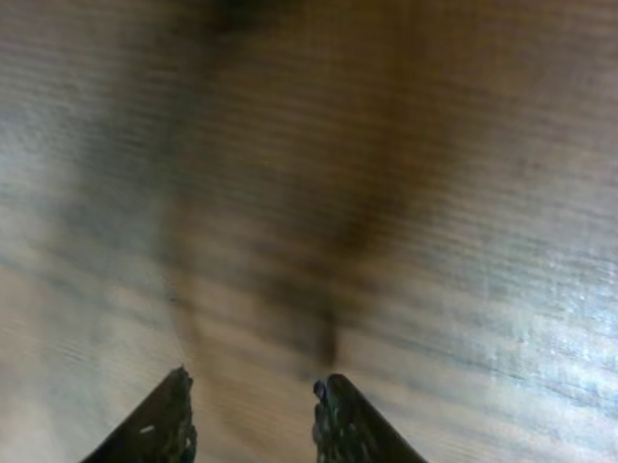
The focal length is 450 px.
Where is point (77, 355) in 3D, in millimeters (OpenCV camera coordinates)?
(-67, 36, 122)

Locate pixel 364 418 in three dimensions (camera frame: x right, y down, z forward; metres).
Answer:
(0.009, 0.030, 0.073)

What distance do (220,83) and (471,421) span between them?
0.09 m

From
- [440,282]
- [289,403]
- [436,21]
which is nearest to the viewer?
[436,21]

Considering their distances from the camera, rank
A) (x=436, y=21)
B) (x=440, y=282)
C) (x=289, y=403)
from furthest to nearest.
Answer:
1. (x=289, y=403)
2. (x=440, y=282)
3. (x=436, y=21)

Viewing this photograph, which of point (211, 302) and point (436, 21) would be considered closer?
point (436, 21)

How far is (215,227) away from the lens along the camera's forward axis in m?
0.09

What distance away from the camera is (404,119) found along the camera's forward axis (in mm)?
71

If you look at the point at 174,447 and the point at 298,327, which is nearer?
the point at 174,447

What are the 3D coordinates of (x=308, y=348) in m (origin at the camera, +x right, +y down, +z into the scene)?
(0.000, 0.026, 0.100)

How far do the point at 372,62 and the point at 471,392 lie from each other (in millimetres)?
69

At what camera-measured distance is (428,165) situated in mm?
74

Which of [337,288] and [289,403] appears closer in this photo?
[337,288]

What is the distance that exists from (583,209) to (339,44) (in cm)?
4.5

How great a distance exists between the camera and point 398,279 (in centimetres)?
8.6

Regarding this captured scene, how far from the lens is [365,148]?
0.07 metres

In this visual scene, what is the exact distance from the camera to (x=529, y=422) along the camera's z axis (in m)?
0.10

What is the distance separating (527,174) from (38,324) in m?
0.12

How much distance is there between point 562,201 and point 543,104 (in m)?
0.02

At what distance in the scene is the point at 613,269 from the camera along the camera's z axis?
0.251ft

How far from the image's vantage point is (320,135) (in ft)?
0.25

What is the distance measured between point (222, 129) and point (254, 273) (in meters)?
0.03

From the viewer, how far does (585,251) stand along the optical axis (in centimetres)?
7.6
